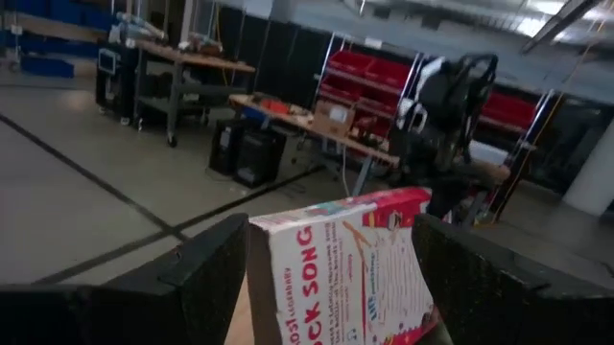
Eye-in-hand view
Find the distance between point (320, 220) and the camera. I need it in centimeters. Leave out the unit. 31
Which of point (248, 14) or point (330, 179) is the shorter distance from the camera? point (330, 179)
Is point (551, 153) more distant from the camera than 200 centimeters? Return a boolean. True
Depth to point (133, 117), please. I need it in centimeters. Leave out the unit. 384
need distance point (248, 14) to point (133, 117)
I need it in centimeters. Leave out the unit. 239
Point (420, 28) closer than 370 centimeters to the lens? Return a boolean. False
